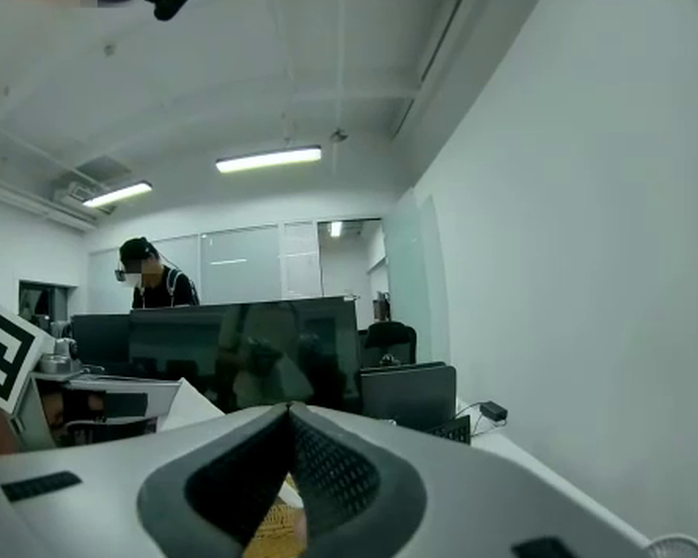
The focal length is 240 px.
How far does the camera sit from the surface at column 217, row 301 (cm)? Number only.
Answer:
274.2
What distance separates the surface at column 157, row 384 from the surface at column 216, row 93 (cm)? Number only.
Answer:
316.0
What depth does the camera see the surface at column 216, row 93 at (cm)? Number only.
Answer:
200.6
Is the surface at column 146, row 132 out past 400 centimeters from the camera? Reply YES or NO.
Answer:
NO
